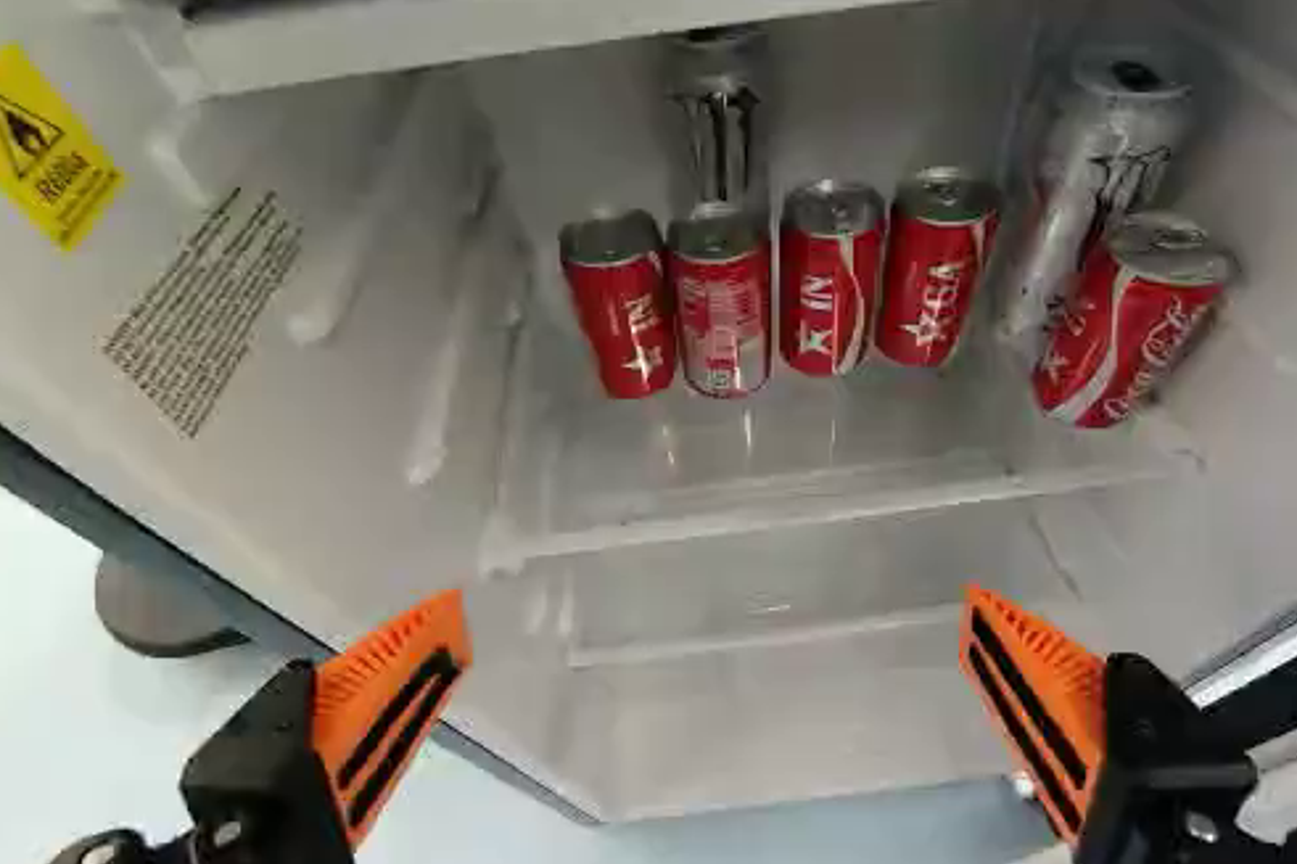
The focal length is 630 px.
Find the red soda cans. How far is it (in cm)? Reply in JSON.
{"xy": [830, 276], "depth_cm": 34.5}
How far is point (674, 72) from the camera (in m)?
0.371
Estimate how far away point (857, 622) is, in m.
0.495
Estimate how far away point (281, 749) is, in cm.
11.0
